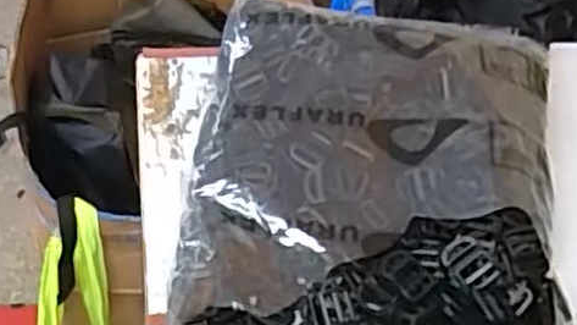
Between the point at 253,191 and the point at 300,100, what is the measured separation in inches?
3.23

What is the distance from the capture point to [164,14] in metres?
1.185

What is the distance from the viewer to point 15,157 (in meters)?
1.463

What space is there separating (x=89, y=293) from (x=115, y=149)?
224 mm

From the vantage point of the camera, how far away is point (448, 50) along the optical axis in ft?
2.088

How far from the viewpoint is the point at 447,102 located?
24.19 inches

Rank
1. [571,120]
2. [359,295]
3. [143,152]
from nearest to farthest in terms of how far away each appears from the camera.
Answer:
[359,295] < [143,152] < [571,120]

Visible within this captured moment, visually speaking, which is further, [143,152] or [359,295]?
[143,152]

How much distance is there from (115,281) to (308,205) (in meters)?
0.463

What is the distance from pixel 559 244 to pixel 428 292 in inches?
5.26

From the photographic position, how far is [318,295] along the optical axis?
0.550m

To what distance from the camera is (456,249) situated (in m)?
0.558

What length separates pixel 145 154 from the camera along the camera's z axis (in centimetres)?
61.9

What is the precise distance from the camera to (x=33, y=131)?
3.524ft

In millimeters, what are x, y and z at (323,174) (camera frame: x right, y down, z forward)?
(24, 9, 582)

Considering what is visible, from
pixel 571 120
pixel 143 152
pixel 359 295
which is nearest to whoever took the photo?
pixel 359 295

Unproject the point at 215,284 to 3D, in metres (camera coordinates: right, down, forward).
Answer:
(-0.050, 0.083, 0.528)

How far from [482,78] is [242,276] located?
0.244m

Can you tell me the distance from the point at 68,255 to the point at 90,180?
0.244 metres

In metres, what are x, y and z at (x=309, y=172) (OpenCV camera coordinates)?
(0.013, 0.008, 0.577)

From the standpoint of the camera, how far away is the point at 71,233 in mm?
873
